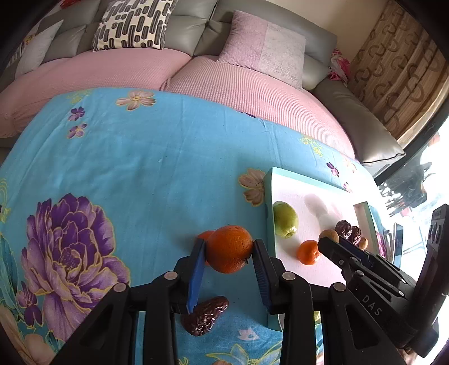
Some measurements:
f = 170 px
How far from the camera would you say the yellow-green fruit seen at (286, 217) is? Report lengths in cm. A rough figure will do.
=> I'd estimate 21cm.
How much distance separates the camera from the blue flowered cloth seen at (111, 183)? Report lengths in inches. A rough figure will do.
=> 8in, roughly.
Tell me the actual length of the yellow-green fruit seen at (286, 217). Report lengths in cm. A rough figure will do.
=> I'd say 5cm.
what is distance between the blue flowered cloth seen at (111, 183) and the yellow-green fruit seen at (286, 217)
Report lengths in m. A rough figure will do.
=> About 0.23m apart.
